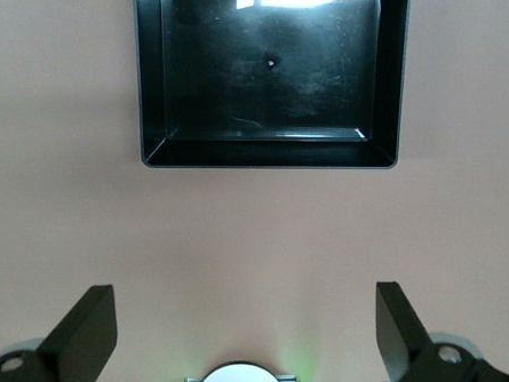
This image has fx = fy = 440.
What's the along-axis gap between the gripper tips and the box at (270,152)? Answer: 438 mm
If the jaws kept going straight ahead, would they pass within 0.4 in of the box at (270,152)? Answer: no
